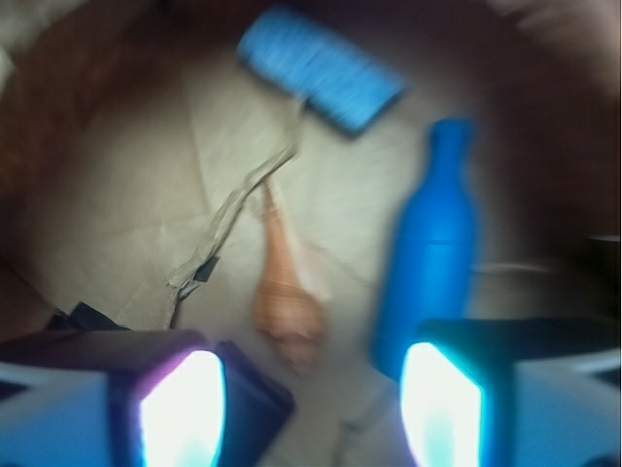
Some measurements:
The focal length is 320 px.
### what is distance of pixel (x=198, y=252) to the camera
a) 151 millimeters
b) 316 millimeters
a

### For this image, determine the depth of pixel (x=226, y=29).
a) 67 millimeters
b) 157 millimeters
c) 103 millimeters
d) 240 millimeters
b

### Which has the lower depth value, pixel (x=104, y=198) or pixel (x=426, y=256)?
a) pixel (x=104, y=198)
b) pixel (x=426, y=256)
b

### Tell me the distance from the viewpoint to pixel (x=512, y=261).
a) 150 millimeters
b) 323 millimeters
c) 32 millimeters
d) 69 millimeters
a

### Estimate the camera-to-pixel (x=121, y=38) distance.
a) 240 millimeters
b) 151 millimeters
b

